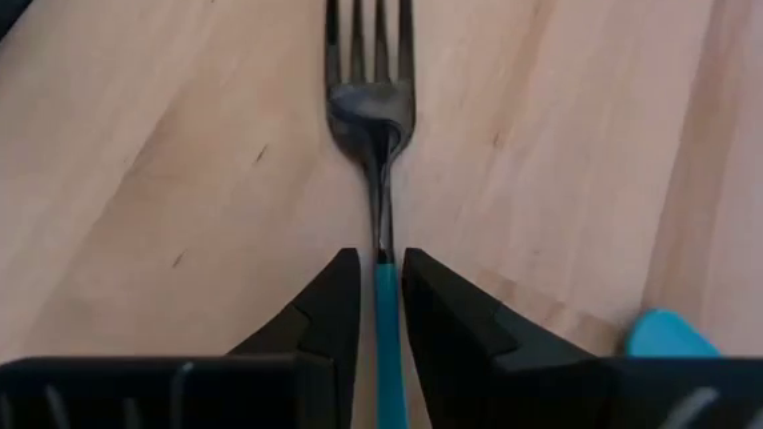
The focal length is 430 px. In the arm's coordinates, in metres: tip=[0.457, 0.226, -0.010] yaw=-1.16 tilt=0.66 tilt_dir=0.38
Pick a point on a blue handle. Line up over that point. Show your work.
Blue handle: pixel (385, 299)
Spot straight below the gripper: (385, 264)
Gap right in the image: about -0.002 m
Gap up in the image: about -0.009 m
Image right, in the arm's axes = (cos(yaw), sin(yaw)) = (cos(-1.16), sin(-1.16)) = (0.399, -0.917)
Image up, in the arm's axes = (-sin(yaw), cos(yaw)) = (0.917, 0.399)
Move = gap right * image right + gap up * image up = -0.002 * (0.399, -0.917) + (-0.009) * (0.917, 0.399) = (-0.009, -0.002) m
Goal = tip + move = (0.457, 0.226) + (-0.009, -0.002) = (0.448, 0.224) m
Length of the move = sqrt((-0.009)^2 + (-0.002)^2) = 0.009 m
Lined up to begin with (within 0.02 m)? 0.009 < 0.02, so yes
